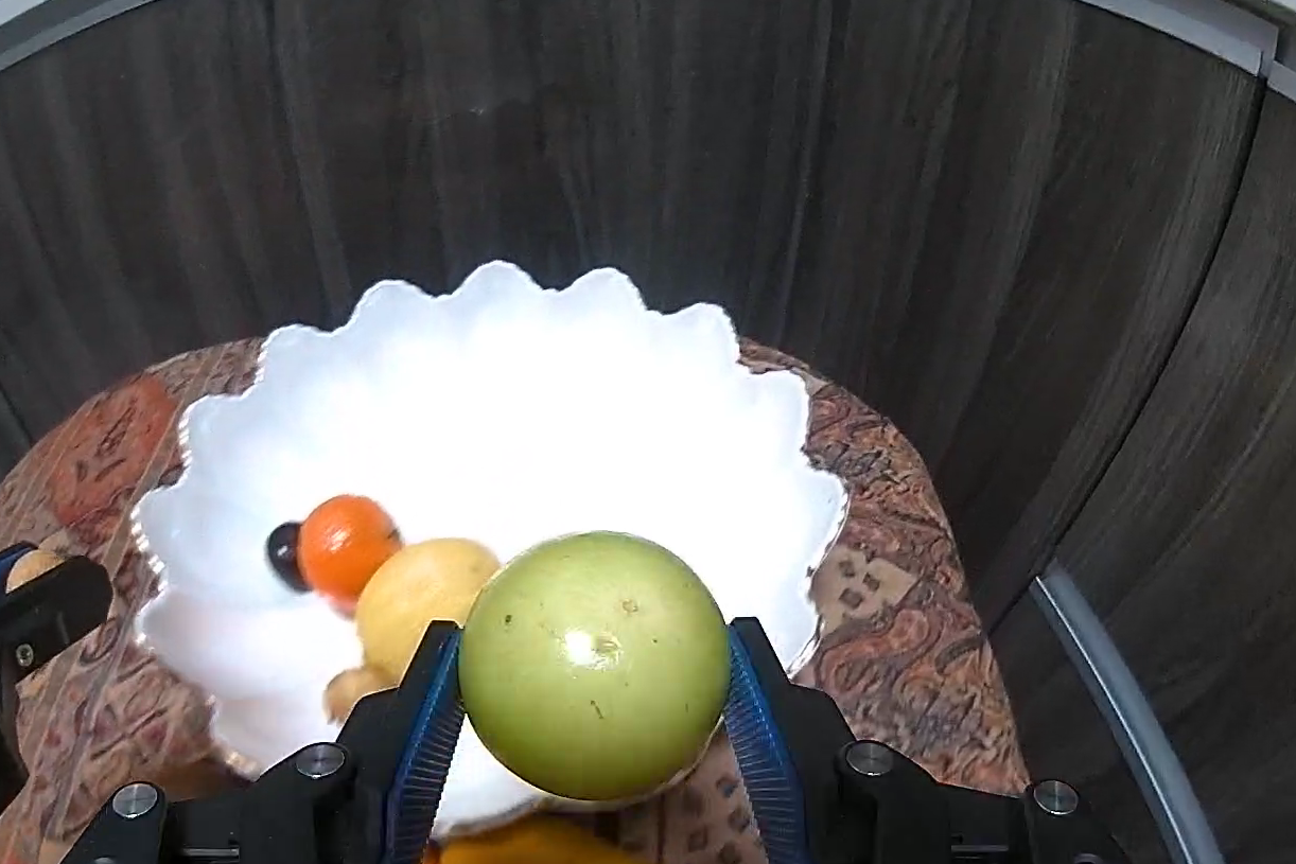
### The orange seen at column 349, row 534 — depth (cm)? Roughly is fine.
24 centimeters.

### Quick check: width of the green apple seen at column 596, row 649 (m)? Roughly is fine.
0.04 meters.

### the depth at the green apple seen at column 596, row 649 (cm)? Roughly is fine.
9 centimeters.

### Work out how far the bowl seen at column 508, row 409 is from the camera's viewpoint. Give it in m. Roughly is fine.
0.34 meters.

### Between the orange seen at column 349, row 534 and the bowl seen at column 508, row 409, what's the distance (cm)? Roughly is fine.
13 centimeters.

